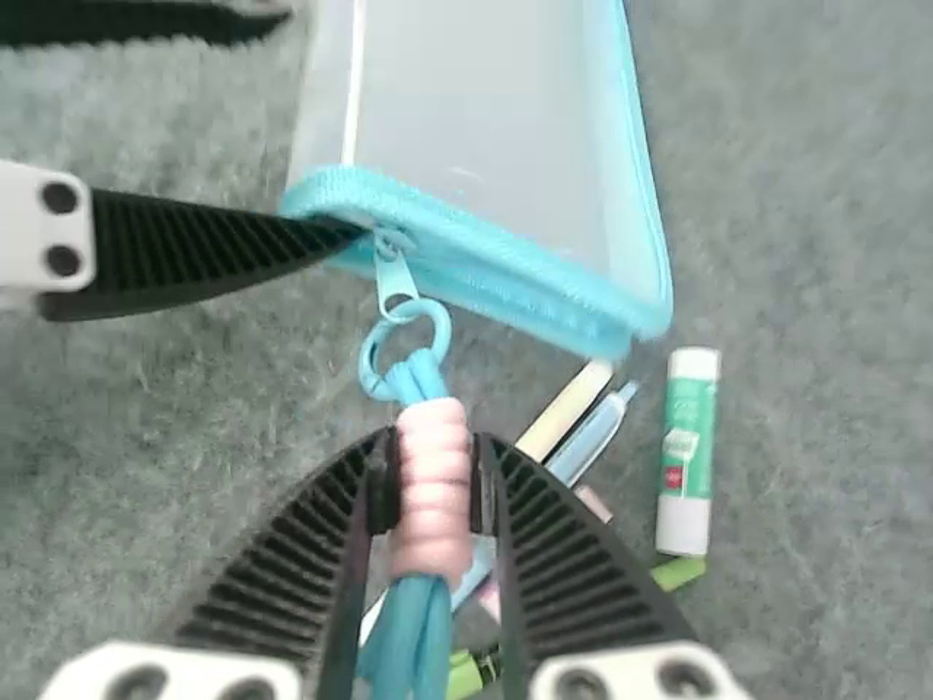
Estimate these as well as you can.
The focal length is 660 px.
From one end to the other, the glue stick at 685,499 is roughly 8.3 centimetres.
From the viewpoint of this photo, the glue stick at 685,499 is 25.9 centimetres away.
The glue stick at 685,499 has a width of 1.9 centimetres.
